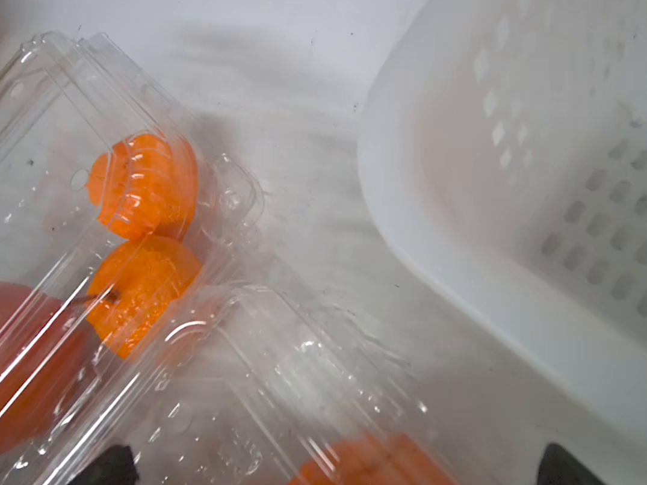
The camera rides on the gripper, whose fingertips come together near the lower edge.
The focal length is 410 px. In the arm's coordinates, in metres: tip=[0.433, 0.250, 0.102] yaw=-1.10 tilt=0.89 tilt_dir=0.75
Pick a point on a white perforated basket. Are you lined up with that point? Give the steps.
White perforated basket: pixel (635, 192)
Going straight down, the gripper lands at: (401, 440)
Gap right in the picture ≈ 0.105 m
Gap up in the picture ≈ 0.091 m
Picture right, in the arm's axes = (cos(yaw), sin(yaw)) = (cos(-1.10), sin(-1.10)) = (0.454, -0.891)
Picture up, in the arm's axes = (-sin(yaw), cos(yaw)) = (0.891, 0.454)
Move = gap right × picture right + gap up × picture up = 0.105 × (0.454, -0.891) + 0.091 × (0.891, 0.454) = (0.129, -0.052) m
New position = tip + move = (0.433, 0.250) + (0.129, -0.052) = (0.562, 0.198) m
Distance to move = √(0.129² + (-0.052)²) = 0.139 m
Lined up (within 0.02 m)? 0.139 ≥ 0.02, so no
